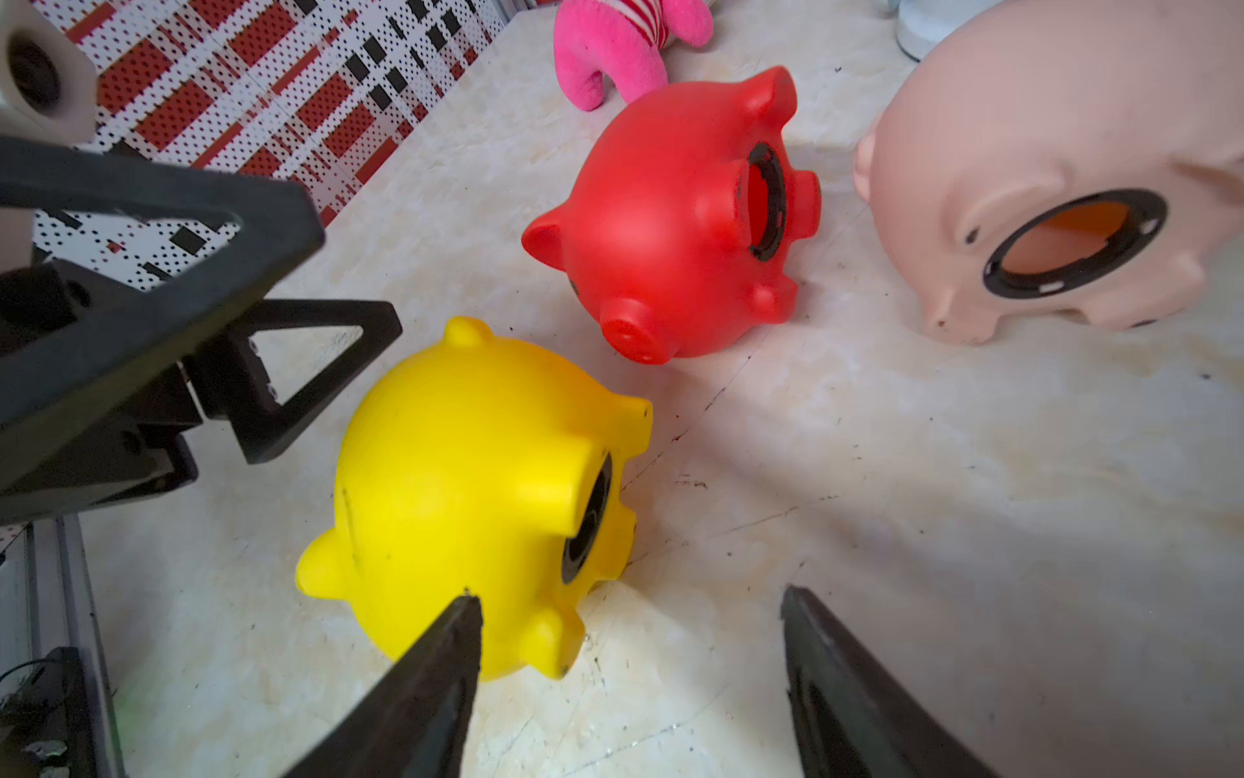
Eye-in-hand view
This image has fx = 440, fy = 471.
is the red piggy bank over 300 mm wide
No.
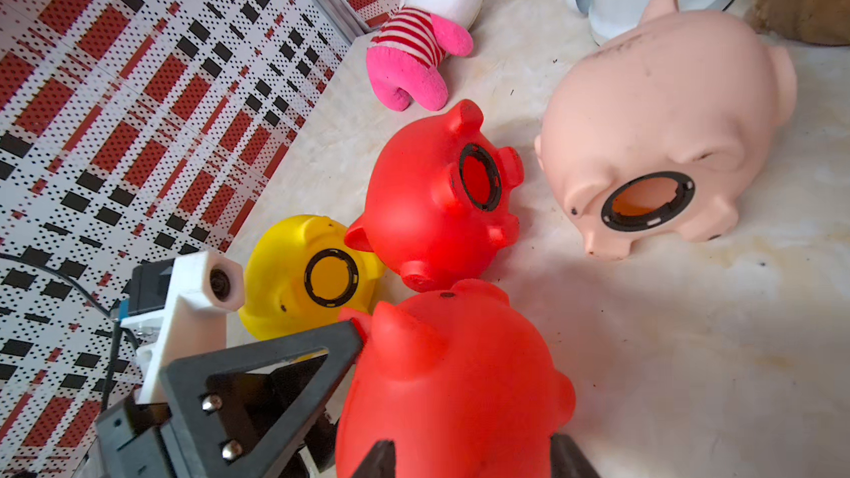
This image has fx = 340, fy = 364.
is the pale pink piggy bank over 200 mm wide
No.
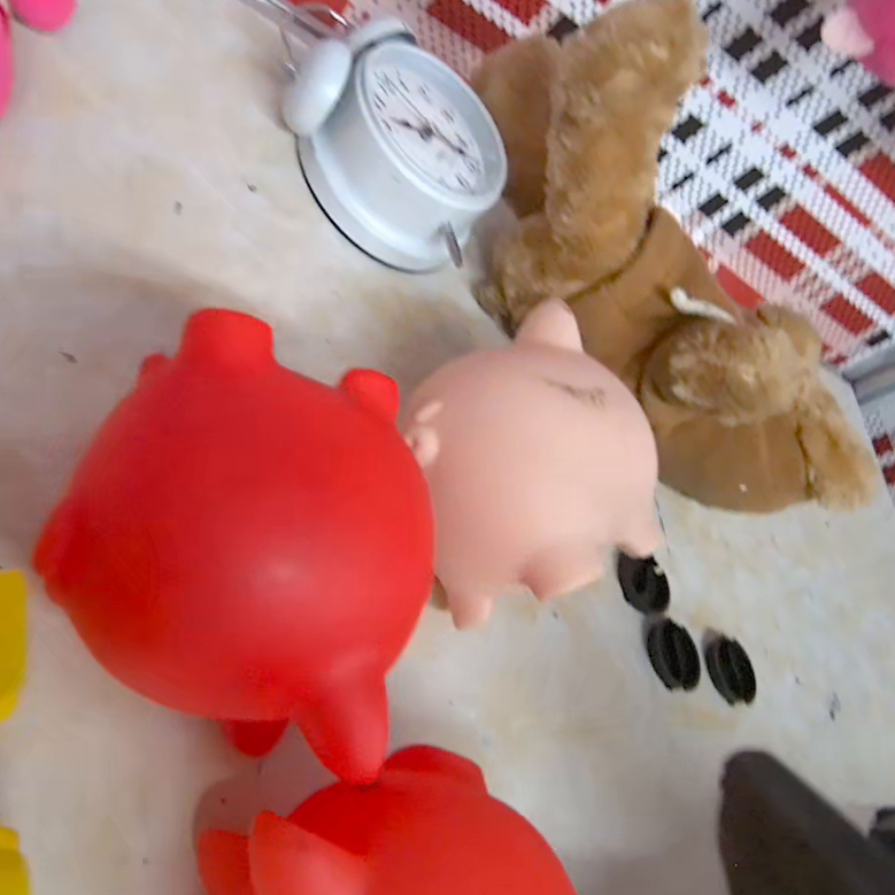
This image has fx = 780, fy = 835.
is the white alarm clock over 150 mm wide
No.
